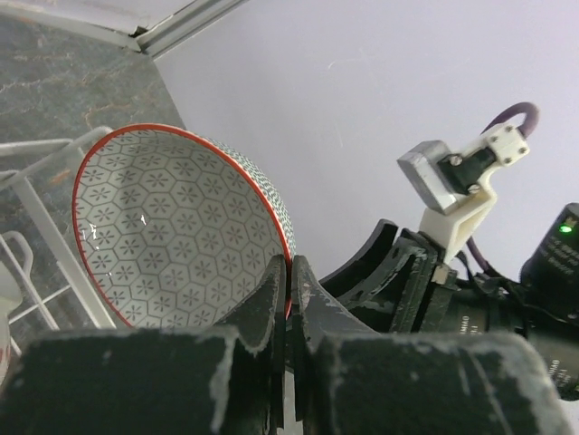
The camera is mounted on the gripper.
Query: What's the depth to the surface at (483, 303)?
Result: 21.6 cm
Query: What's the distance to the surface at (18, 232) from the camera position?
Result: 27.8 cm
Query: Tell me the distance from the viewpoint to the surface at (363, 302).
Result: 19.9 cm
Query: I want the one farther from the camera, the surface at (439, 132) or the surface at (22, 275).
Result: The surface at (439, 132)
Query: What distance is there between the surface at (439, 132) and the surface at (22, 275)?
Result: 54.8 cm
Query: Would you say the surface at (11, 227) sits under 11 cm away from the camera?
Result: Nope
